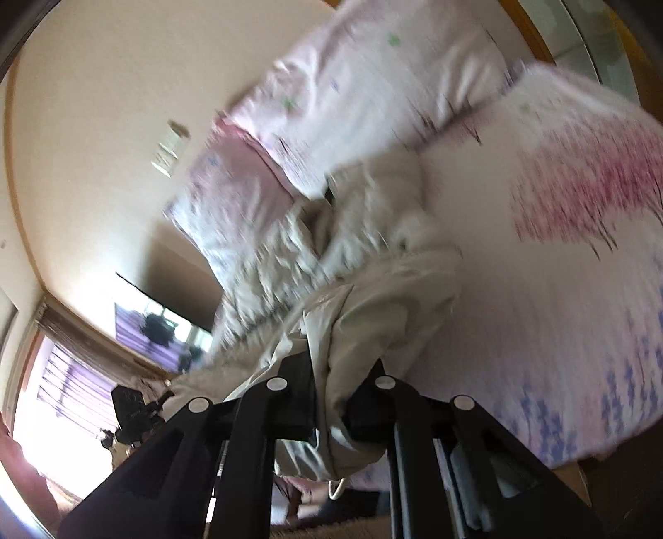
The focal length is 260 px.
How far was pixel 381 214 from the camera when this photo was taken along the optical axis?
276 mm

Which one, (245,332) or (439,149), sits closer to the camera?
(439,149)

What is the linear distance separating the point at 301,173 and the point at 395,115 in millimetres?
249

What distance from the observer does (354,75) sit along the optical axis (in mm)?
331

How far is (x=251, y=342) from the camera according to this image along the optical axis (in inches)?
16.44

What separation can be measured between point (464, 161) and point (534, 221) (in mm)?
166

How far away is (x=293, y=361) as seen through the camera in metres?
0.096

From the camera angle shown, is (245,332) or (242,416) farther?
(245,332)

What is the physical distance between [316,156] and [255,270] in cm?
25.6

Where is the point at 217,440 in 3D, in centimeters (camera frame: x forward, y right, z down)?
(6.1, -3.6, 5.4)

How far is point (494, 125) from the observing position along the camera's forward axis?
0.960ft

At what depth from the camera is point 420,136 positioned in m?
0.391

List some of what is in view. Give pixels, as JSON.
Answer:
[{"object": "jacket", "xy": [393, 290]}, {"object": "bright window", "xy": [62, 394]}, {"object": "bed cover", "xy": [559, 311]}, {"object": "dark screen", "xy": [157, 324]}]

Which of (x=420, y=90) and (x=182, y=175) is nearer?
(x=420, y=90)

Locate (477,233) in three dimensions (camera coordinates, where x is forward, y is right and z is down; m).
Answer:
(0.238, 0.157, -0.038)

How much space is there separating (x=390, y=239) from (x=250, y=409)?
21.5cm

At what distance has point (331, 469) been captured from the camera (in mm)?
73

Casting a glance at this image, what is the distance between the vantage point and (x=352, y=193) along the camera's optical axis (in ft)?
1.109
